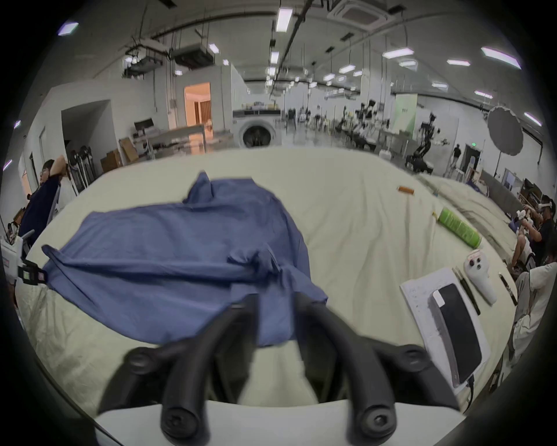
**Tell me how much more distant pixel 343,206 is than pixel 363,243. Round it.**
around 9 cm

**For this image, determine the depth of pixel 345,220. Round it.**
around 32 cm

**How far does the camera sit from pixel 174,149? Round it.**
around 442 cm

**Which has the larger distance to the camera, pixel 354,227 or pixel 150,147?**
pixel 150,147

